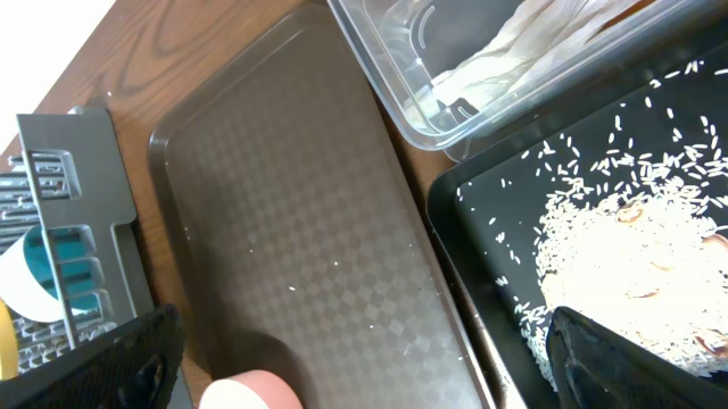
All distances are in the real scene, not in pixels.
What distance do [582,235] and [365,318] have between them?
183mm

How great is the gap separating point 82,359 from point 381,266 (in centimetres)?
25.6

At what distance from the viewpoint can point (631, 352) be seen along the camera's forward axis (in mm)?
67

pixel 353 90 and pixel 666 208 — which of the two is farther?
pixel 353 90

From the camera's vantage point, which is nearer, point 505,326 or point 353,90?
point 505,326

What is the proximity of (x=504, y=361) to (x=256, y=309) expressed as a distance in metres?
0.25

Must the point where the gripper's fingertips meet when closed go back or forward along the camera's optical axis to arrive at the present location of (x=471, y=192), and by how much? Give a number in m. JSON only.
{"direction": "forward", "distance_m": 0.180}

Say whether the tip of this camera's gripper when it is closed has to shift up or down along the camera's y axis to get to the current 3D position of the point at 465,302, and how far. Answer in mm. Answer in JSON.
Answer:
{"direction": "down", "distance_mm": 42}

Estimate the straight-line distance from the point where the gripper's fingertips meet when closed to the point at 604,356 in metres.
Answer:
0.05

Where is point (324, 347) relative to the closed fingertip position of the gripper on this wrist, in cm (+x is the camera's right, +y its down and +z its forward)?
(-3.4, 10.2, 25.3)

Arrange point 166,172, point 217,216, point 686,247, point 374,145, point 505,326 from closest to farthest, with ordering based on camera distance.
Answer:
point 686,247 → point 505,326 → point 374,145 → point 217,216 → point 166,172

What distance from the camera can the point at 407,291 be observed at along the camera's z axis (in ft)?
1.00

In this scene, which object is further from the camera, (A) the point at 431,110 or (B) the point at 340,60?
(B) the point at 340,60

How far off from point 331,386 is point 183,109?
336 millimetres

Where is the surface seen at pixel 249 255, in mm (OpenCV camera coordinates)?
(-116, 55, 386)

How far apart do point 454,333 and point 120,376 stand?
25.4cm

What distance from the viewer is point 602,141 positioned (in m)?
0.23

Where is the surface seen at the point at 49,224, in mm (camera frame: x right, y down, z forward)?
(-341, 24, 401)

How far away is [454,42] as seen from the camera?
0.27 meters

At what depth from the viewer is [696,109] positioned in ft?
0.69

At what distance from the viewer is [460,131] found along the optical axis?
0.18 m

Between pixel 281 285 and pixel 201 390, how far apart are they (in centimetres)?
19.8

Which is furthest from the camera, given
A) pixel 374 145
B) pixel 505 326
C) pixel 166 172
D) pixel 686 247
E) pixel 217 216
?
pixel 166 172

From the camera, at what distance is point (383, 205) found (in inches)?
12.16

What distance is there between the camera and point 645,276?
22.5cm

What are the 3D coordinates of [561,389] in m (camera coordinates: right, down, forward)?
(0.047, 0.044, 0.086)

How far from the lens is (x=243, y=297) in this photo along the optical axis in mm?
394
